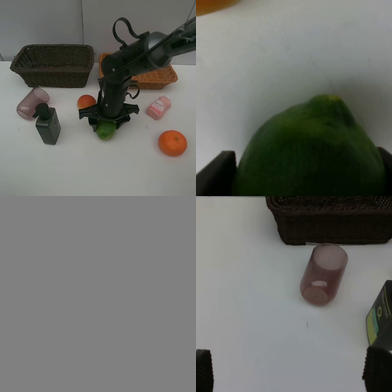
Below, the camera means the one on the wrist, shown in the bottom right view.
Operator: From this vantage point, how far off is the dark woven basket at (336, 220)?
Robot: 43.5 cm
Operator: From this vantage point, how far off is the translucent pink cup at (323, 274)?
Robot: 35.4 cm
Operator: What up/down adjustment of the end effector, in its own frame, centers it on the dark woven basket at (336, 220)?
Robot: 5.3 cm up
Operator: The translucent pink cup at (323, 274), left or right of the fingertips, and how much?
Robot: 7.7 cm right
